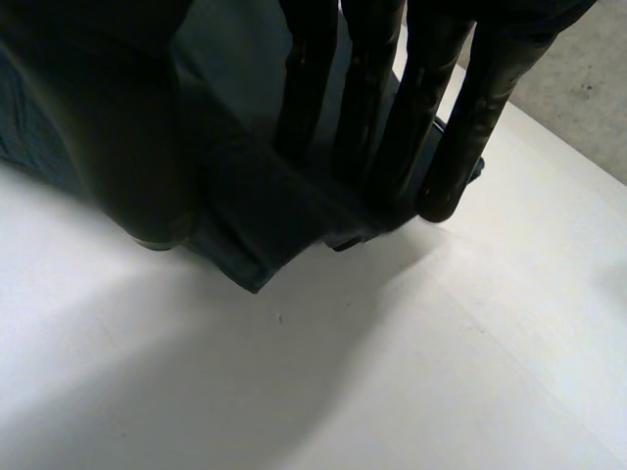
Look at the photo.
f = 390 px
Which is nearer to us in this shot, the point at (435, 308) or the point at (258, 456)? point at (258, 456)
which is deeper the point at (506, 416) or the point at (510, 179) point at (510, 179)
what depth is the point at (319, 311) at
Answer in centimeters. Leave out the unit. 17.5
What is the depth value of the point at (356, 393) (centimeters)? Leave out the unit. 15.4
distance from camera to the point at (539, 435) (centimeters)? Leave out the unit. 17.6
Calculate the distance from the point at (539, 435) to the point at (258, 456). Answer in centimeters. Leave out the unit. 13.4
